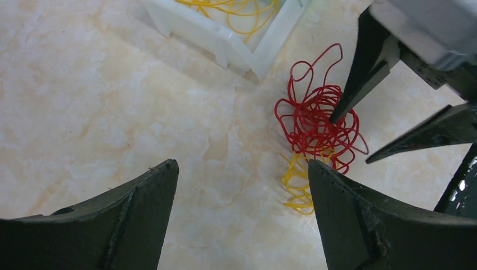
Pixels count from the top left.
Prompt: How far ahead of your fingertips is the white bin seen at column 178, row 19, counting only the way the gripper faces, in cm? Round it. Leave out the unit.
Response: 18

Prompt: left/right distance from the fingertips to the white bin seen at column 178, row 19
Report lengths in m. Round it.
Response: left: 0.07

